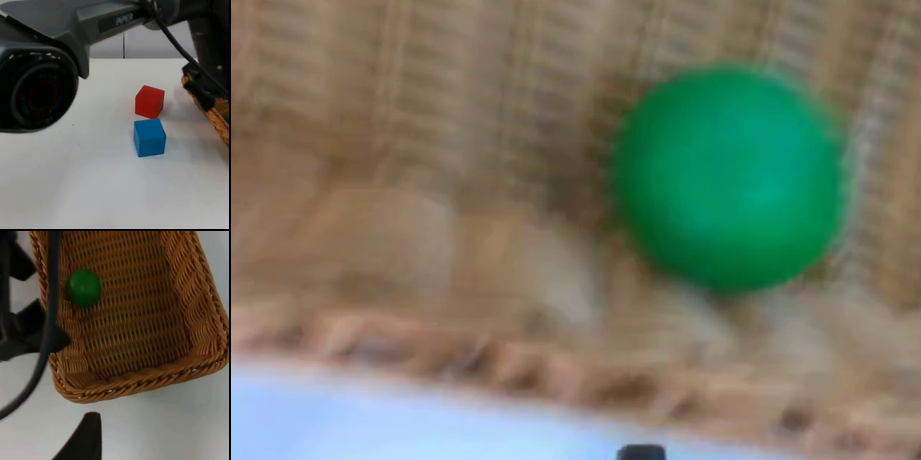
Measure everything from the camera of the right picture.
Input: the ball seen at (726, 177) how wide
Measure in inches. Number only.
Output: 1.7
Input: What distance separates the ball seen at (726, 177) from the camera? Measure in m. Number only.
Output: 0.150
